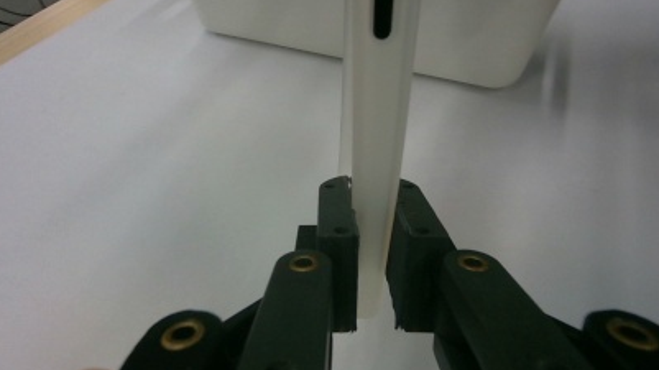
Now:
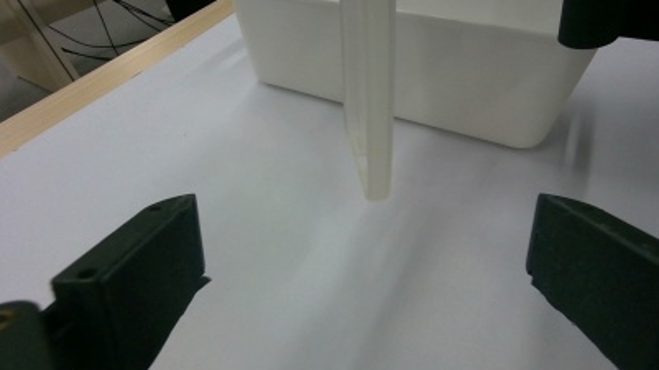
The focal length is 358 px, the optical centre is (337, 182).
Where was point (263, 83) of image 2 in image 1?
[211, 32]
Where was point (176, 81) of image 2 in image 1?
[110, 34]
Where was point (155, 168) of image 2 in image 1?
[88, 130]
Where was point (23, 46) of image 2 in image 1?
out of view
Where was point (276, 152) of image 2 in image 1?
[229, 105]
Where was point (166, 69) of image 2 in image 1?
[98, 21]
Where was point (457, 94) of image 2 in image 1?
[427, 29]
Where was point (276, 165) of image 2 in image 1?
[230, 119]
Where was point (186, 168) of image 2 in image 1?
[125, 128]
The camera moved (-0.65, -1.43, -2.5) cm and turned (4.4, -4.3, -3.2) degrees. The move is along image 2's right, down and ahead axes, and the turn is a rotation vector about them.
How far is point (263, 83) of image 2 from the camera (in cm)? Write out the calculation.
Same point in image 1: (211, 32)
Lens distortion: small
Without the rotation = (211, 32) rotated by (-4.4, 4.3, 3.2) degrees = (251, 61)
Shift in y = 61 - 83 = -22 px
Pixels from centre = 61 - 182 = -121 px
Depth = (focal length · move down - pixels from centre · move ahead) / shift = (358 · (-1.43) - (-121) · (-2.5)) / (-22) = (-511.94 - 302.5) / (-22) = -814.44 / (-22) = 37.0 cm
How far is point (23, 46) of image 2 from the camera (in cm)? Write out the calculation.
Same point in image 1: out of view, so can't triangulate
Estimated depth ≈ 141.5 cm
